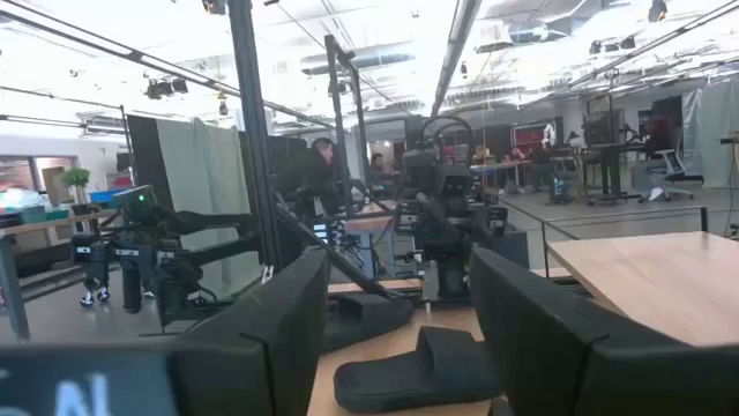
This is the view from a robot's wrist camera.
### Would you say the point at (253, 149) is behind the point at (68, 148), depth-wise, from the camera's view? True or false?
false

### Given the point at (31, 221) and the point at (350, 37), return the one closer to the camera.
the point at (31, 221)

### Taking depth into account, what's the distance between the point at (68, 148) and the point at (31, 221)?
1.96 m

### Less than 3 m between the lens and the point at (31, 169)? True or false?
false

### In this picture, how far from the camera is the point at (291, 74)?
4.75 m

